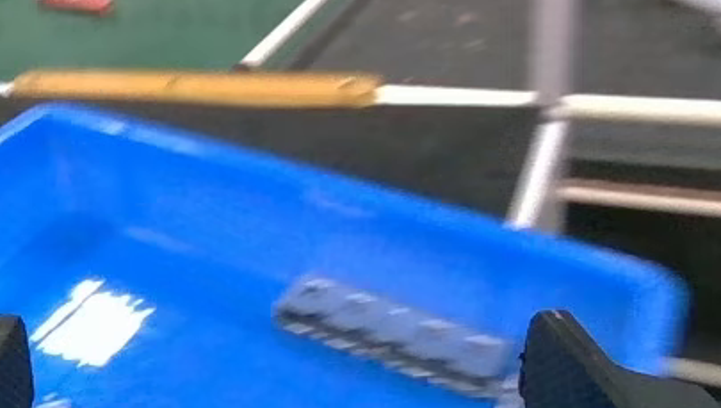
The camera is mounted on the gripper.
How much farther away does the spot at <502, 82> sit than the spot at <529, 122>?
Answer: 59.6 centimeters
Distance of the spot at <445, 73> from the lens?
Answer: 124.0 centimeters
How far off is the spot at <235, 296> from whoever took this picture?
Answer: 41.9 centimeters
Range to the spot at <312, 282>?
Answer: 41.3 centimeters
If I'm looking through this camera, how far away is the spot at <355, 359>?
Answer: 39.0 centimeters
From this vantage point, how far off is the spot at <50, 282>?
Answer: 41.5 centimeters
